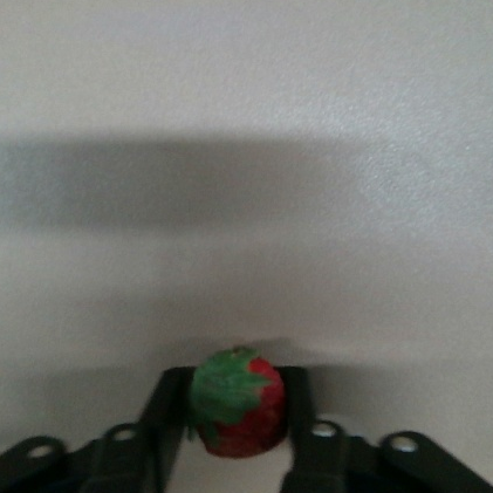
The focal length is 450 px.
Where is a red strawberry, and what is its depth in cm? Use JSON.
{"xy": [235, 397], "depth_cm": 12.9}
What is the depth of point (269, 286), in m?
0.149
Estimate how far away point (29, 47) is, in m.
0.139
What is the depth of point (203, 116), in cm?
14.1
